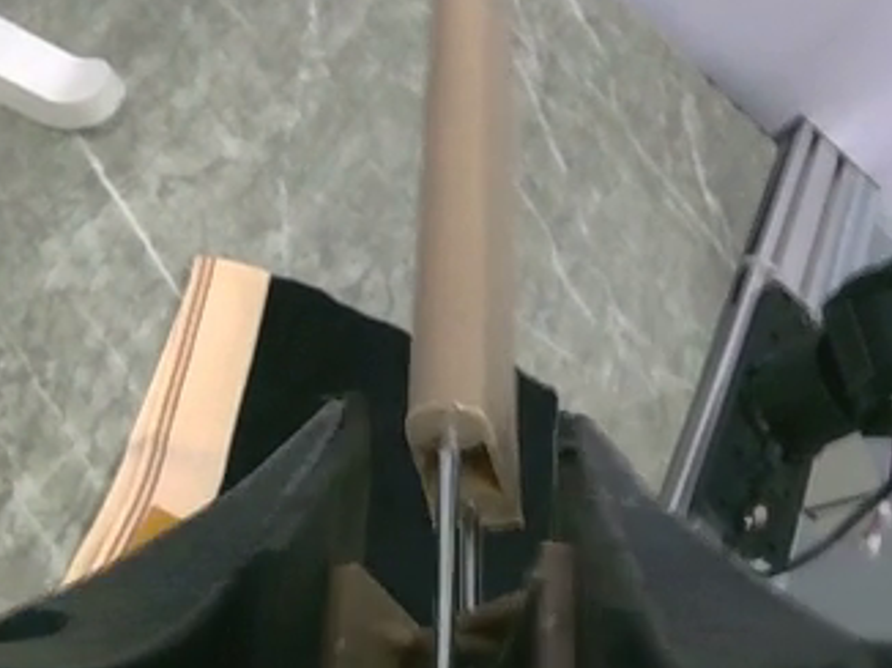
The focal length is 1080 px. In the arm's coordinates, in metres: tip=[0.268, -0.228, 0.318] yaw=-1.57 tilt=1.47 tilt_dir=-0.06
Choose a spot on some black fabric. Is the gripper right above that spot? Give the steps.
Black fabric: pixel (324, 351)
Going straight down, the gripper lands at: (462, 432)
Offset right in the picture ~ 0.090 m (measured parallel to the ground, though from here the point appears left of the landing spot)
Offset up in the picture ~ 0.186 m
Picture right, in the arm's axes = (cos(yaw), sin(yaw)) = (cos(-1.57), sin(-1.57)) = (0.001, -1.000)
Picture up, in the arm's axes = (-sin(yaw), cos(yaw)) = (1.000, 0.001)
Move = offset right * picture right + offset up * picture up = 0.090 * (0.001, -1.000) + 0.186 * (1.000, 0.001) = (0.186, -0.090) m
New position = tip + move = (0.268, -0.228) + (0.186, -0.090) = (0.454, -0.318) m
Length of the move = sqrt(0.186**2 + (-0.090)**2) = 0.207 m
Lined up (within 0.02 m)? 0.207 >= 0.02, so no
